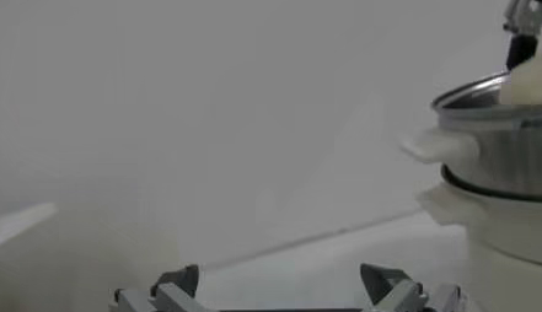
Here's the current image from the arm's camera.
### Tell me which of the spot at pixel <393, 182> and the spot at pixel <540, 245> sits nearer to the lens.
The spot at pixel <540, 245>

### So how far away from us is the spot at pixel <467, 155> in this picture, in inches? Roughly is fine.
Roughly 13 in

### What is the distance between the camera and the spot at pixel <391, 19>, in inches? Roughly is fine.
Roughly 26 in

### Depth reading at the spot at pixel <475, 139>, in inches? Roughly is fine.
Roughly 13 in

